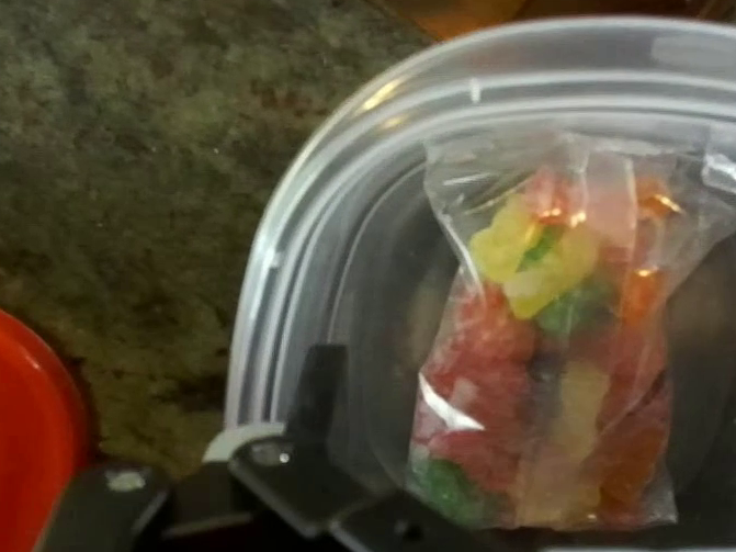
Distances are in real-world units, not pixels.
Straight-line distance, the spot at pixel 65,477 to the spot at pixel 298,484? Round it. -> 16 centimetres.
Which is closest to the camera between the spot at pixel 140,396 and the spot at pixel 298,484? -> The spot at pixel 298,484.
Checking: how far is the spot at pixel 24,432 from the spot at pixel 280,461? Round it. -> 15 centimetres.
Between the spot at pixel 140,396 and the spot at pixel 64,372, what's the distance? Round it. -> 2 centimetres.
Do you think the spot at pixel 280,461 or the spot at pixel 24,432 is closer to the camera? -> The spot at pixel 280,461.
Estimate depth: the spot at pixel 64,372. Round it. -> 24 centimetres.
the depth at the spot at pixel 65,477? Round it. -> 24 centimetres.
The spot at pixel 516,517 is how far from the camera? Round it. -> 22 centimetres.
